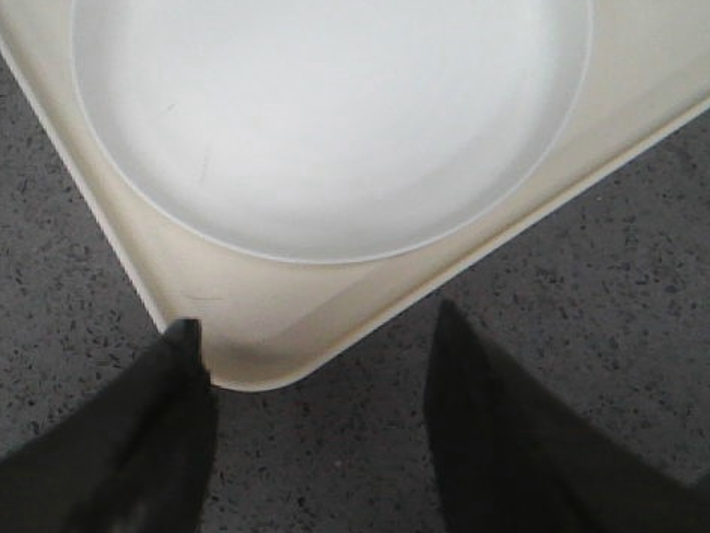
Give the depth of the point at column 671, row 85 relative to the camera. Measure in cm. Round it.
27

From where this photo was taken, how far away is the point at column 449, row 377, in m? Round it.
0.12

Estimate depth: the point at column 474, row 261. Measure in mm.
252

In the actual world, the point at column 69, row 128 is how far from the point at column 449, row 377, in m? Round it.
0.20

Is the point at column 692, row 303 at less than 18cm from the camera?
no

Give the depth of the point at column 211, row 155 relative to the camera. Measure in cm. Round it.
27

